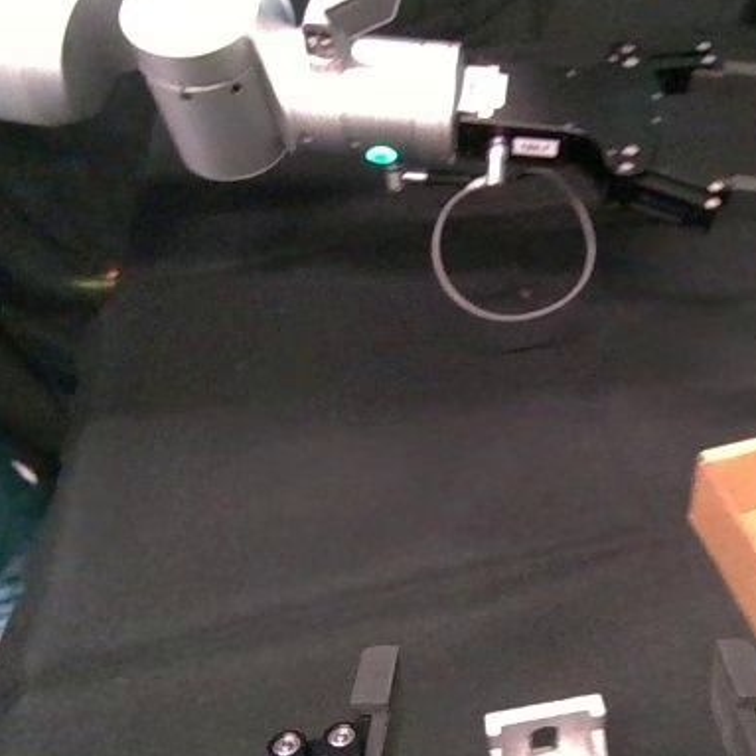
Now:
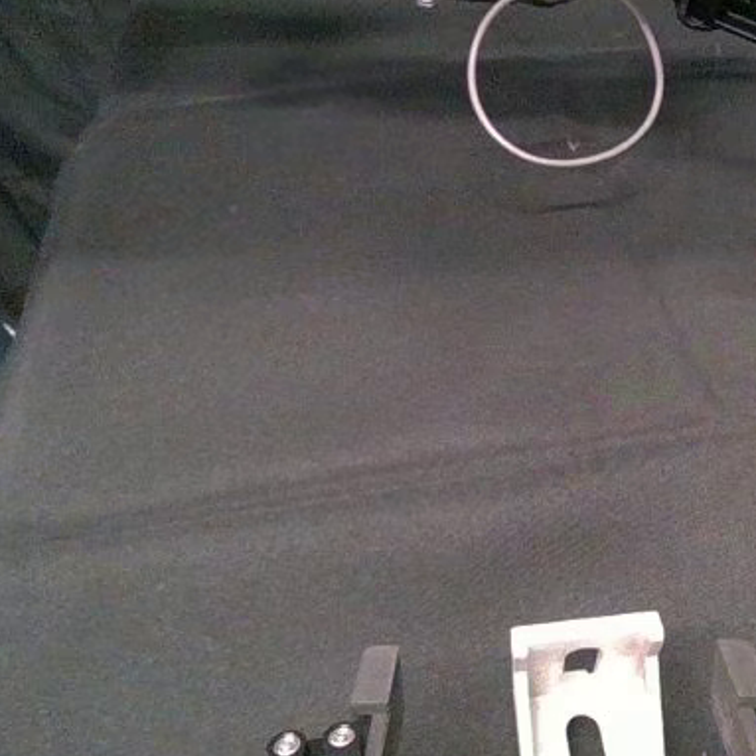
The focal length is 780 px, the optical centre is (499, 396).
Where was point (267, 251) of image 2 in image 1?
[271, 402]
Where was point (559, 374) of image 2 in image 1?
[521, 496]
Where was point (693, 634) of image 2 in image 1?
[636, 710]
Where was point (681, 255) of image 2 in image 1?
[619, 386]
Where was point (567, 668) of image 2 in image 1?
[534, 745]
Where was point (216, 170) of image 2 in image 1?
[222, 331]
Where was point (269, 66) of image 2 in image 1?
[262, 233]
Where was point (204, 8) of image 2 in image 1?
[203, 183]
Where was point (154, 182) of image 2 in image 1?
[171, 345]
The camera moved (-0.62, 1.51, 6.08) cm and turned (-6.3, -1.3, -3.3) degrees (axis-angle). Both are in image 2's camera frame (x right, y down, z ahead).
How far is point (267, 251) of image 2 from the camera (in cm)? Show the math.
Match in image 1: (271, 402)
Lens distortion: small
Without the rotation = (271, 402) rotated by (6.3, 1.3, 3.3) degrees = (291, 304)
Parallax in y = 304 - 251 = 53 px
Pixels from centre = 304 - 396 = -92 px
Depth = (focal length × move down - pixels from centre × move ahead) / parallax = (780 × 1.51 - (-92) × 6.08) / 53 = (1177.8 - (-559.36)) / 53 = 1737.16 / 53 = 32.8 cm
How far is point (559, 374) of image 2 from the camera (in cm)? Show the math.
Match in image 1: (521, 496)
Lens distortion: small
Without the rotation = (521, 496) rotated by (6.3, 1.3, 3.3) degrees = (535, 411)
Parallax in y = 411 - 374 = 37 px
Pixels from centre = 411 - 396 = 15 px
Depth = (focal length × move down - pixels from centre × move ahead) / parallax = (780 × 1.51 - 15 × 6.08) / 37 = (1177.8 - 91.2) / 37 = 1086.6 / 37 = 29.4 cm
